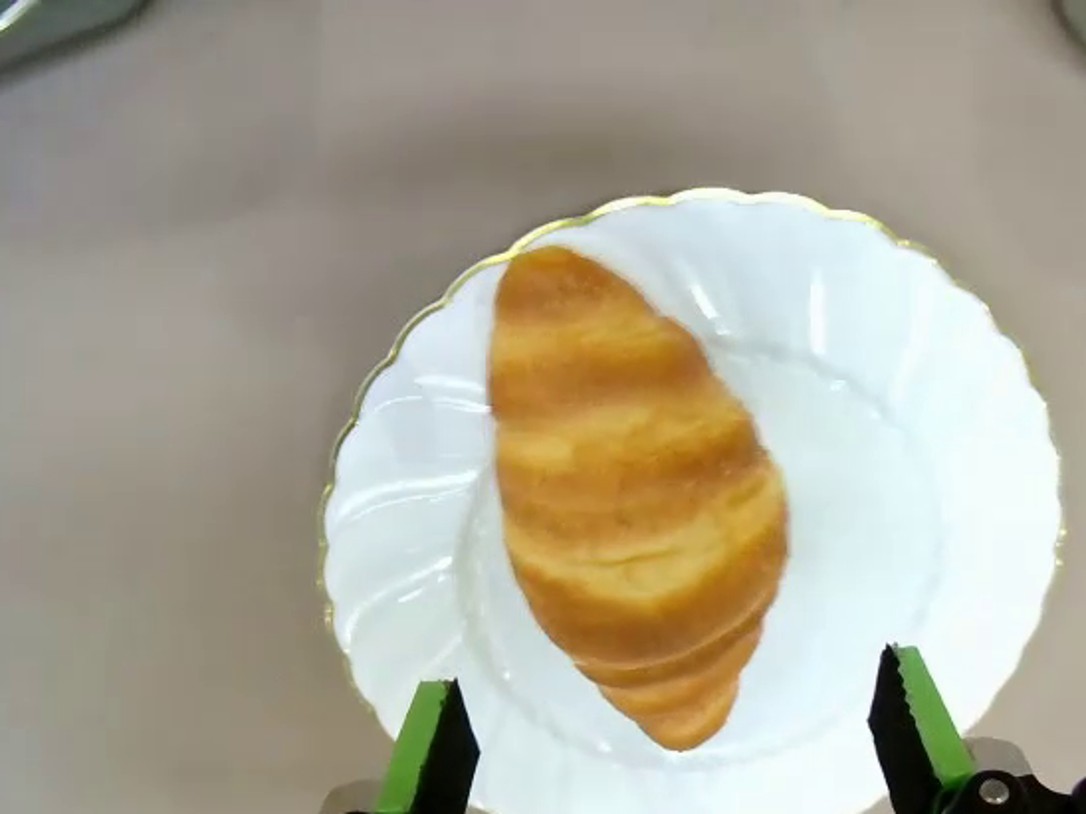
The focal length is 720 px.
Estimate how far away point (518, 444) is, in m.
0.15
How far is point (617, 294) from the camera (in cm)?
14.9
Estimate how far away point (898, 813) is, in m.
0.11
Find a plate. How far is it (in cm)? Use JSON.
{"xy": [900, 414], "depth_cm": 18.7}
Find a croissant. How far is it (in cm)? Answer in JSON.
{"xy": [645, 509], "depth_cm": 15.0}
